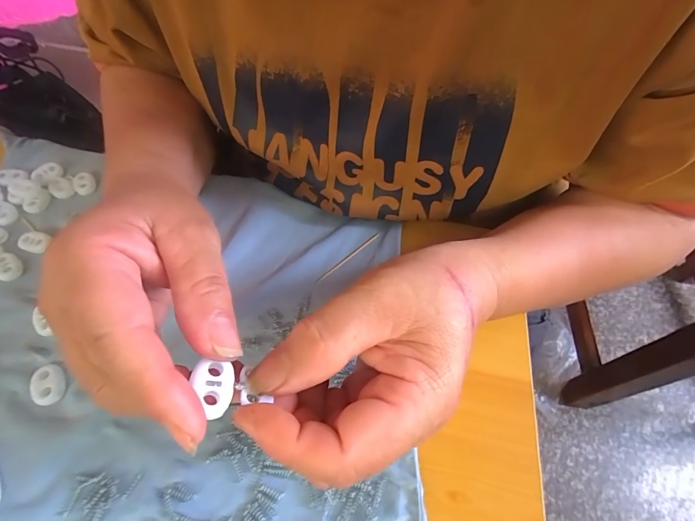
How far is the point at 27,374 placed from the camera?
0.204 metres

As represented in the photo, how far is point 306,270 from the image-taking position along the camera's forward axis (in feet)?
0.827

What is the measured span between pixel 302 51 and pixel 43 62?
62.1 centimetres

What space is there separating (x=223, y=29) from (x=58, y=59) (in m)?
0.580

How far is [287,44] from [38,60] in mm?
612

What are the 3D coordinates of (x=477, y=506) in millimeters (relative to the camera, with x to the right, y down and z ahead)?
(66, 125, 183)

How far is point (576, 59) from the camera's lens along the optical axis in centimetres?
17.3

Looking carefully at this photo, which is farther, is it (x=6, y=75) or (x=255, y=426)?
(x=6, y=75)

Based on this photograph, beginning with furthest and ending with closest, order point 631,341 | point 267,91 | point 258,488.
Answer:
point 631,341 > point 267,91 > point 258,488

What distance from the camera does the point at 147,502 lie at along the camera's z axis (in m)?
0.173

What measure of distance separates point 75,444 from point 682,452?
1.014 meters

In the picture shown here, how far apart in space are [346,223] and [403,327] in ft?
0.498

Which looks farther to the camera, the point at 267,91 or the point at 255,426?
the point at 267,91

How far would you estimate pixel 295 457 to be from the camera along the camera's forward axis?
114 millimetres

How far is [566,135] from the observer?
20.5cm

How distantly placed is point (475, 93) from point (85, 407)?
26.7 cm

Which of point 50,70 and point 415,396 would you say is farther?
point 50,70

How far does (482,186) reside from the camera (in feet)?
0.756

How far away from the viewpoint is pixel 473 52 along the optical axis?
174mm

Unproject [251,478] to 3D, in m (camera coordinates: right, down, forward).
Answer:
(-0.049, 0.110, 0.182)

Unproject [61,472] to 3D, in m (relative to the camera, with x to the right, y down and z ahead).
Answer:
(-0.142, 0.105, 0.179)

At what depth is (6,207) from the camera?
0.266 m

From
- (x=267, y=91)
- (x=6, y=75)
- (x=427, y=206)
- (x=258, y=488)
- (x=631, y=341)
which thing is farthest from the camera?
(x=631, y=341)
